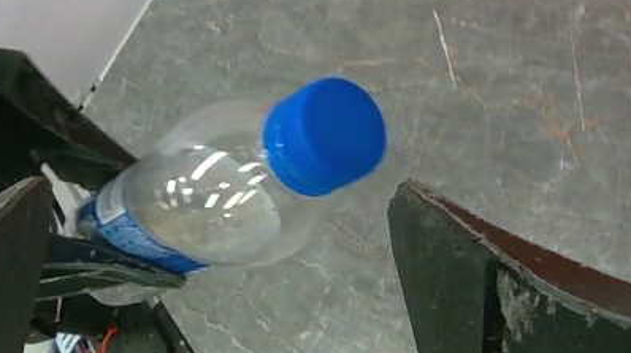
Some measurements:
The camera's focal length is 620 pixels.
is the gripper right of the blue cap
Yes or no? No
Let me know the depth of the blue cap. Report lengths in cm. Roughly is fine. 16 cm
